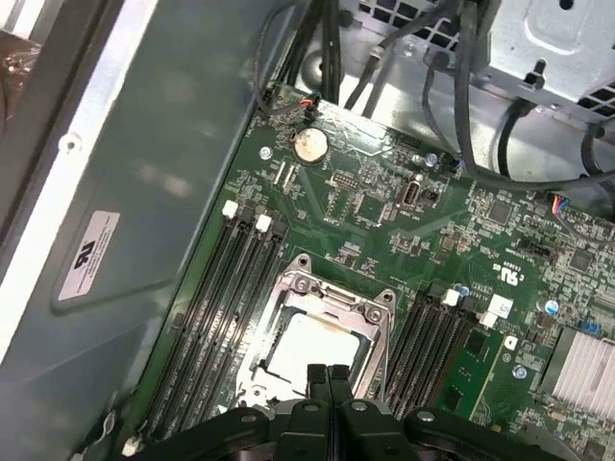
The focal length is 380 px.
Operator: closest to cam between the cpu cover @ column 339, row 297 and the surface at column 149, row 98? Answer in a sentence.
Robot: The nearer to the camera, of the cpu cover @ column 339, row 297 and the surface at column 149, row 98, is the surface at column 149, row 98.
Operator: Give me the range from the camera to the motherboard @ column 384, row 216. I need it in cm. No need to be exact. Answer in a sentence.
Robot: Looking through the camera, the motherboard @ column 384, row 216 is about 23 cm away.
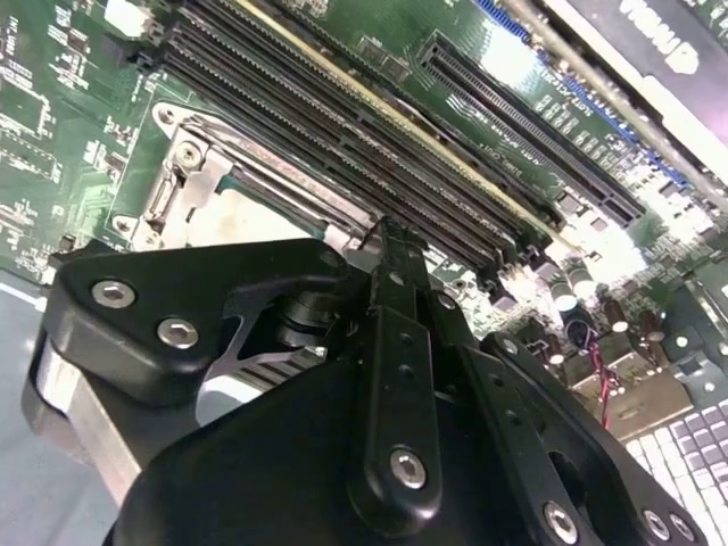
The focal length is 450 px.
Operator: closest to cam between the surface at column 371, row 38 and the surface at column 436, row 257? Answer in a sentence.
Robot: The nearer to the camera, of the surface at column 371, row 38 and the surface at column 436, row 257, is the surface at column 371, row 38.
Operator: Give me the range from the camera to the cpu cover @ column 188, row 171. I need it in cm. No need to be exact. Answer in a sentence.
Robot: Looking through the camera, the cpu cover @ column 188, row 171 is about 16 cm away.
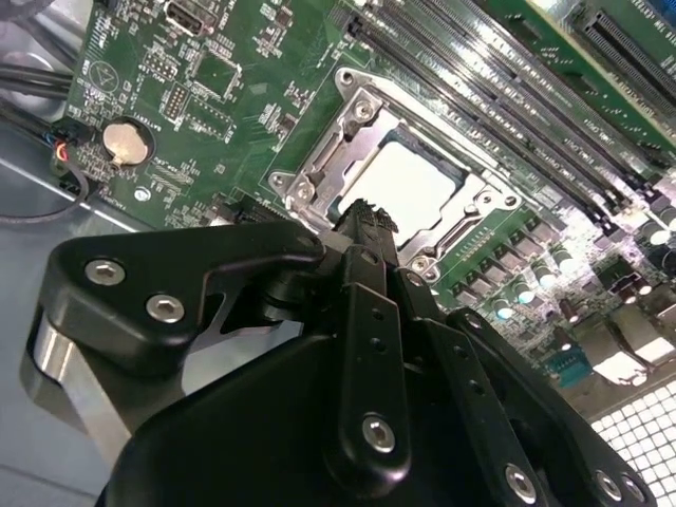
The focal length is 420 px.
Operator: closest to cam between the surface at column 277, row 25 and the surface at column 399, row 181? Answer in a sentence.
Robot: The nearer to the camera, of the surface at column 277, row 25 and the surface at column 399, row 181, is the surface at column 277, row 25.
Operator: Give me the range from the camera to the cpu cover @ column 354, row 114. I need it in cm. No need to be exact. Answer in a sentence.
Robot: Looking through the camera, the cpu cover @ column 354, row 114 is about 17 cm away.
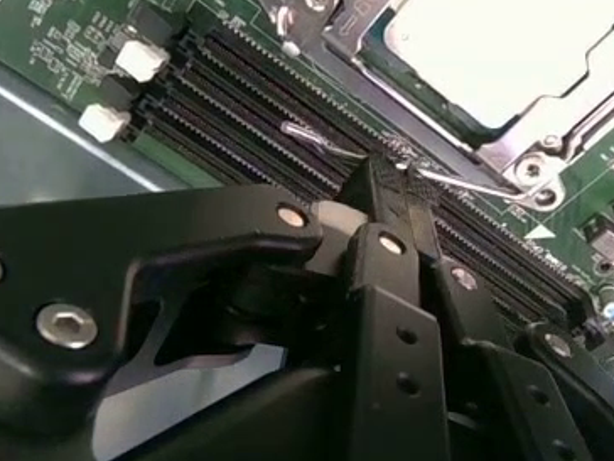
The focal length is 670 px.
Operator: closest to cam between the surface at column 80, row 240 and the surface at column 176, row 331? Answer in a sentence.
Robot: The nearer to the camera, of the surface at column 80, row 240 and the surface at column 176, row 331, is the surface at column 80, row 240.
Operator: Give me the range from the camera to the surface at column 400, row 421. I need it in cm. No need to be exact. Answer in a sentence.
Robot: Looking through the camera, the surface at column 400, row 421 is about 8 cm away.
